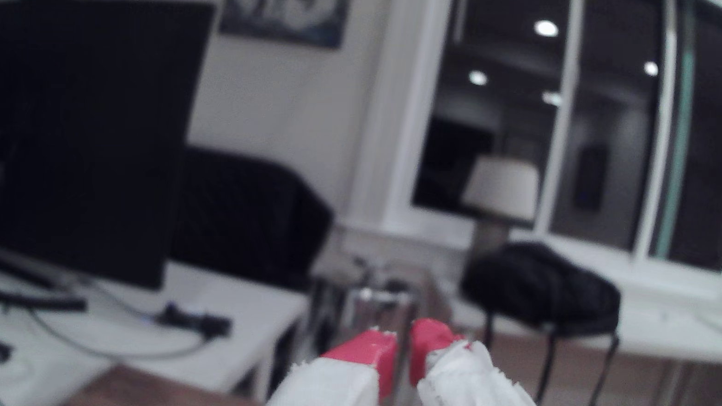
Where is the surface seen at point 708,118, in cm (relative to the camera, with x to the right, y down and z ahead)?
(90.6, -22.9, 120.2)

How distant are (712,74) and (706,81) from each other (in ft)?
0.121

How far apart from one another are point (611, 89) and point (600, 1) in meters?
0.223

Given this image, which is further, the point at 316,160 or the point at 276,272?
the point at 316,160

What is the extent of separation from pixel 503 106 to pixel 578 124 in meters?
0.189

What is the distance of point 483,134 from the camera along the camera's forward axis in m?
1.191

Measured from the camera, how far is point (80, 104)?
0.497 metres

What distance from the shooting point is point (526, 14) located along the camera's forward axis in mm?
1180

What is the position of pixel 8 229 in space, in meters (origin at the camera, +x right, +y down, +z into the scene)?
(-0.381, 0.026, 0.505)

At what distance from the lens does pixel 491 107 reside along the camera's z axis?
3.900 ft

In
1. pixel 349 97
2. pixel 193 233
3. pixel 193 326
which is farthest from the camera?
pixel 349 97

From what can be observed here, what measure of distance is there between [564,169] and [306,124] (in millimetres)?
578

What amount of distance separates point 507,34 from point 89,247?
99.0 cm

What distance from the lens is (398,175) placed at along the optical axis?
1.144 metres

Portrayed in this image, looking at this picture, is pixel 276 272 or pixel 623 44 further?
pixel 623 44

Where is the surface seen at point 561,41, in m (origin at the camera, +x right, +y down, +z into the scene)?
(0.460, -0.373, 1.189)

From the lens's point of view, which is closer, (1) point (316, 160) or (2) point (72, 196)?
(2) point (72, 196)

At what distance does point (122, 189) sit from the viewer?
50.8cm

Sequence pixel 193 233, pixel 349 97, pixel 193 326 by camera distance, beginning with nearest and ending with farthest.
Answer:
pixel 193 326 < pixel 193 233 < pixel 349 97

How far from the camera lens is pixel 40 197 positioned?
50.4cm

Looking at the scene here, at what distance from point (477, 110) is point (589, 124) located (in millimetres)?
278

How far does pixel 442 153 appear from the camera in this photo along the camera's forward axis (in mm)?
1190

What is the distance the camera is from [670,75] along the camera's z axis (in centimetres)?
118.9
